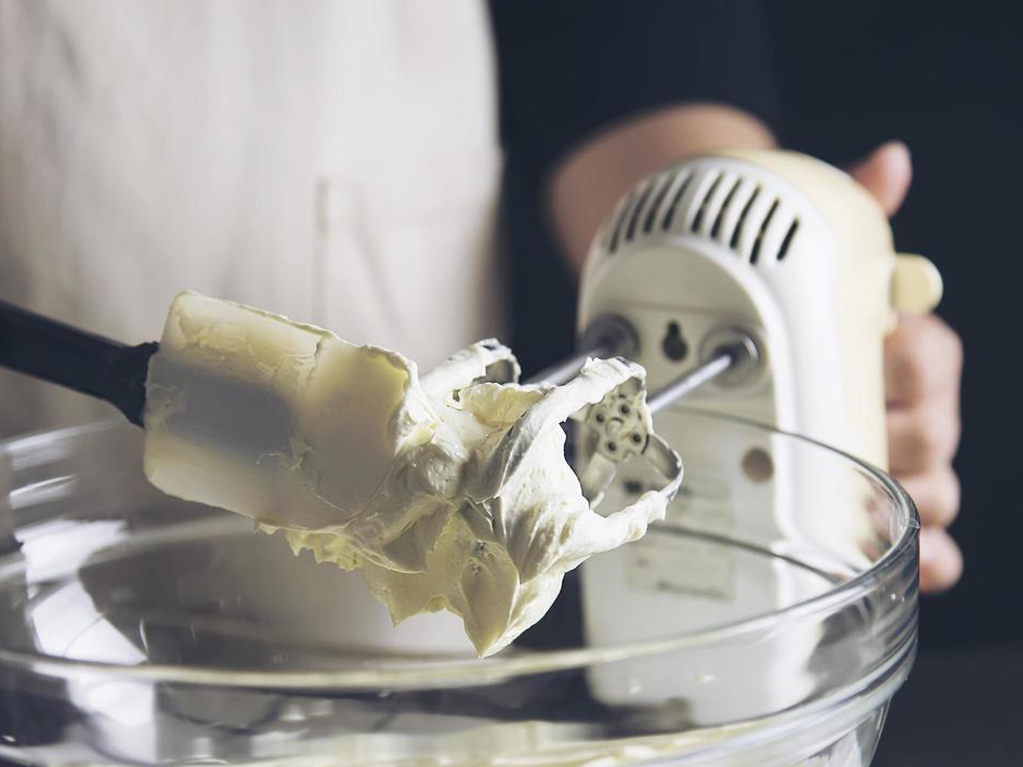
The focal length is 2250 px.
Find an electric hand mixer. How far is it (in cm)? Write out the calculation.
Location: (732, 355)
Opposite edges: (674, 693), (785, 156)
Apparent size = sqrt((785 - 674)^2 + (693 - 156)^2) = 548 px
True size ≈ 16.1 cm
Depth = focal length * true size / apparent size = 2250 * 16.1 / 548 = 66.1 cm
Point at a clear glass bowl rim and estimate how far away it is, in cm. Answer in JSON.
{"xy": [361, 674], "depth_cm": 46.7}
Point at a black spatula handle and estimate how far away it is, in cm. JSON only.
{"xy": [33, 343], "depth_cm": 58.7}
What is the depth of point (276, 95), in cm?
81.6
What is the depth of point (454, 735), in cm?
48.5
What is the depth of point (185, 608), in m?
0.638
